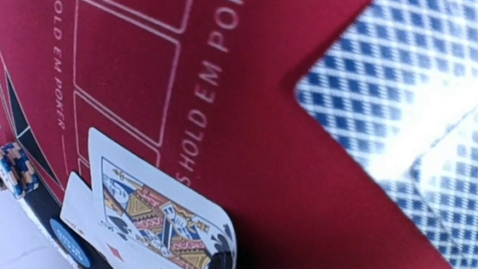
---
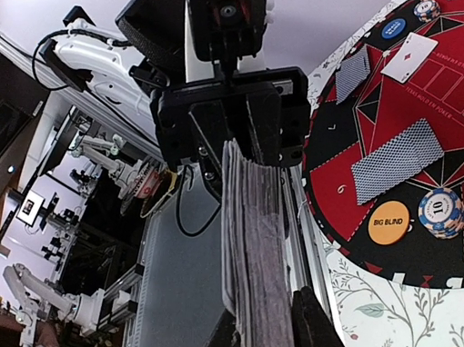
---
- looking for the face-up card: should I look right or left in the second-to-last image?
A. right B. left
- B.
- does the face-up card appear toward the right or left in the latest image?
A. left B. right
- B.
